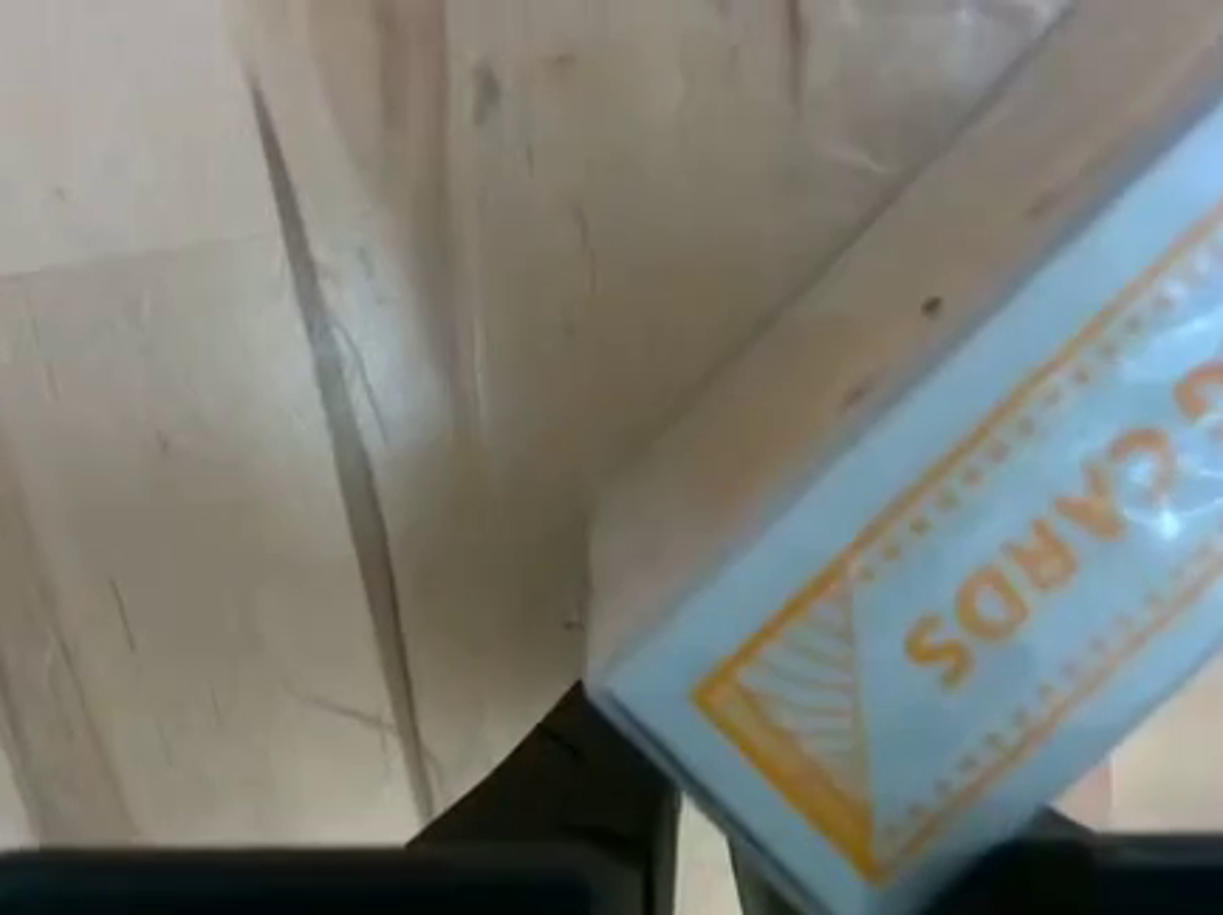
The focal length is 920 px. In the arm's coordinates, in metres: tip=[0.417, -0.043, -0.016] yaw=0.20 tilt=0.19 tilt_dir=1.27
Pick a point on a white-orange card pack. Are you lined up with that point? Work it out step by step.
White-orange card pack: at (888, 665)
Going straight down, the gripper lands at: (711, 656)
Offset right in the picture ≈ 0.000 m
Offset up in the picture ≈ 0.019 m
Picture right, in the arm's axes = (cos(yaw), sin(yaw)) = (cos(0.20), sin(0.20)) = (0.980, 0.199)
Picture up, in the arm's axes = (-sin(yaw), cos(yaw)) = (-0.199, 0.980)
Move = offset right × picture right + offset up × picture up = 0.000 × (0.980, 0.199) + 0.019 × (-0.199, 0.980) = (-0.004, 0.019) m
Goal = tip + move = (0.417, -0.043) + (-0.004, 0.019) = (0.413, -0.024) m
Distance to move = √((-0.004)² + 0.019²) = 0.019 m
Lined up (within 0.02 m)? 0.019 < 0.02, so yes
